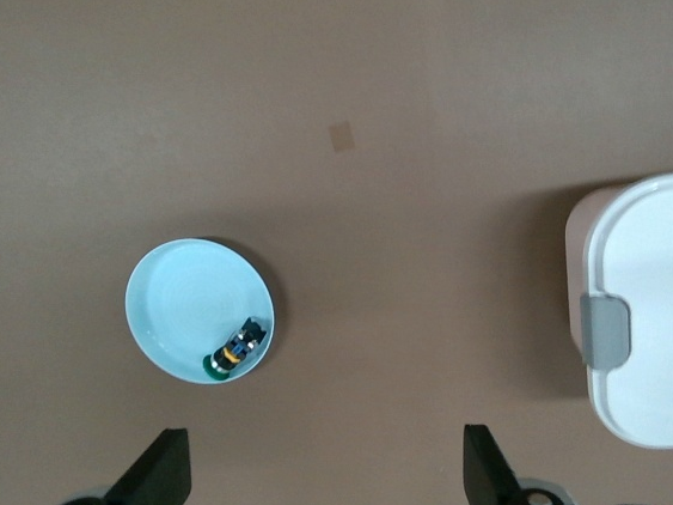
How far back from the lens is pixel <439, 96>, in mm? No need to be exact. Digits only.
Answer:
484
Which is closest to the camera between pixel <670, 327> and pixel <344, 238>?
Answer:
pixel <670, 327>
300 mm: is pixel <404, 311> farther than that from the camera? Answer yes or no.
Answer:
Yes
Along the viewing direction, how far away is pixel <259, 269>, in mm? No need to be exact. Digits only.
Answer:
558
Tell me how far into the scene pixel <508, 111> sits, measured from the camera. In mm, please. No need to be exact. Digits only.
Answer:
478
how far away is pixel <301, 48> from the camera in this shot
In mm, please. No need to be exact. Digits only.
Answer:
493
